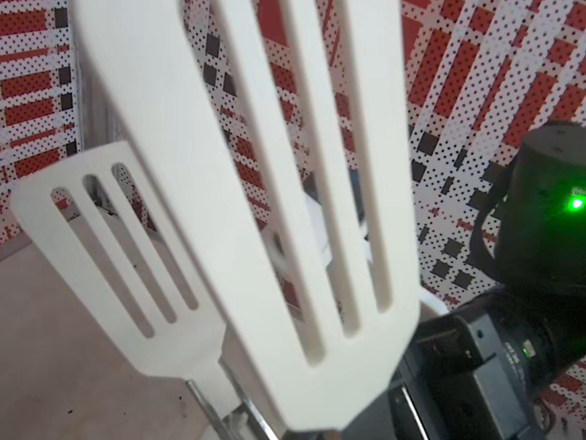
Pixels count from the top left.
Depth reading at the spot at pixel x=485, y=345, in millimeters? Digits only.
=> 164
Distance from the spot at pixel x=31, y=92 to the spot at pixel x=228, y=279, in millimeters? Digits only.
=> 649
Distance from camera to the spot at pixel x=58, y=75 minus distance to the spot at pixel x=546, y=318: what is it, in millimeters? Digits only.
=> 431
